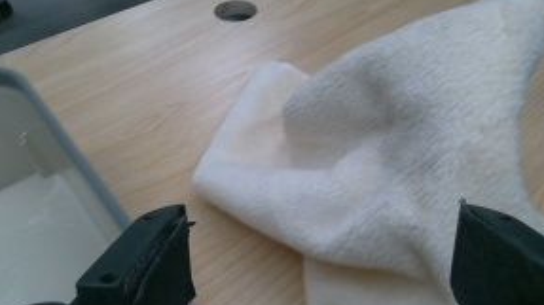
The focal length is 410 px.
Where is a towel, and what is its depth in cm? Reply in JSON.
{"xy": [353, 150], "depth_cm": 22.4}
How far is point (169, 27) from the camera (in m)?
0.444
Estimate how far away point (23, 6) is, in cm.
160.5
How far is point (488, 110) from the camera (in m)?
0.175
